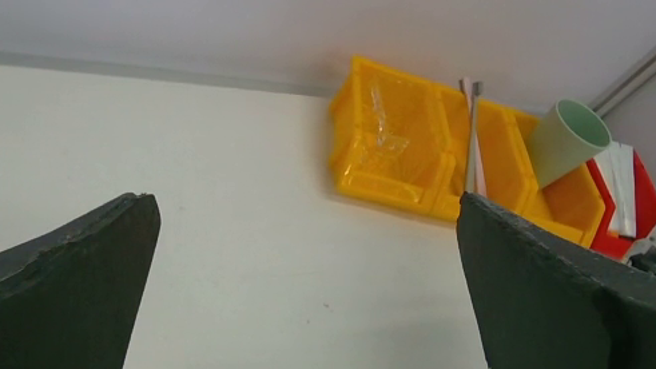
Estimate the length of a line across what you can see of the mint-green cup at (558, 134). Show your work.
Actual size ≈ 8.0 cm
Opposite edges: (546, 114), (579, 166)
Size in pixels = √((579 − 546)² + (166 − 114)²) = 62 px
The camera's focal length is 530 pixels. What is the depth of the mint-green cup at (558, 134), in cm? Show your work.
Distance from the camera = focal length × actual size / size in pixels = 530 × 8.0 / 62 = 68.4 cm
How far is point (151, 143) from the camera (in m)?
0.563
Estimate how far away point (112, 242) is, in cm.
11.9
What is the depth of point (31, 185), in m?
0.483
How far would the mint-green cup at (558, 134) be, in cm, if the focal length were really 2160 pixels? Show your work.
Distance from the camera = focal length × actual size / size in pixels = 2160 × 8.0 / 62 = 278.7 cm
